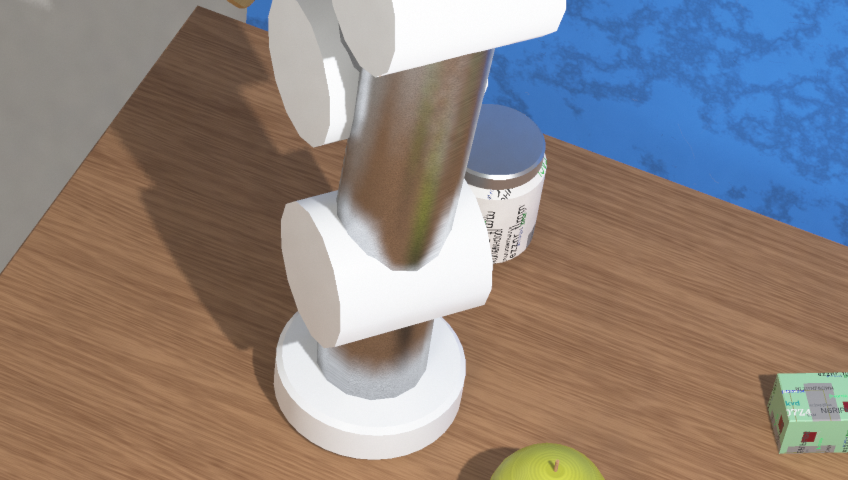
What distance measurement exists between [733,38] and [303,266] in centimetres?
49.9

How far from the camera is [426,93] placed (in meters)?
1.636

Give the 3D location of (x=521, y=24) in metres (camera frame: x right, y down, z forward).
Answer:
(0.057, -0.126, 1.594)

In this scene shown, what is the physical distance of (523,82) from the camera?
227.6 cm

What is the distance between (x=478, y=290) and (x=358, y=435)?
5.47 inches

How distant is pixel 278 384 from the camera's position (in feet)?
6.227

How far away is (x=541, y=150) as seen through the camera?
1.972m

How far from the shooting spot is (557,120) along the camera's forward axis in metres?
2.290

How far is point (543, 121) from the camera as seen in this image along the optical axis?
2297mm

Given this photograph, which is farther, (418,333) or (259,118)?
(259,118)

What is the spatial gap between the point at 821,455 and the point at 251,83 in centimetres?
53.4

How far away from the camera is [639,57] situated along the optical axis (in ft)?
7.235

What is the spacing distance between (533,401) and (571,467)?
0.140m

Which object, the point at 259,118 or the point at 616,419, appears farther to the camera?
the point at 259,118

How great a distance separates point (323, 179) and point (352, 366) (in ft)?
0.806

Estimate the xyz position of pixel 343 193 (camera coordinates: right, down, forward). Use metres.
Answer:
(-0.052, -0.030, 1.756)

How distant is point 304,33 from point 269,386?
1.050 ft

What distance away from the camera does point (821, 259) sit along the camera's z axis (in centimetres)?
206.0

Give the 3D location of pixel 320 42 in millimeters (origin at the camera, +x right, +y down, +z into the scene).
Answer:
(-64, -122, 1689)

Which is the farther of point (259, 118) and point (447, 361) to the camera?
point (259, 118)

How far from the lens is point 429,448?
1901mm
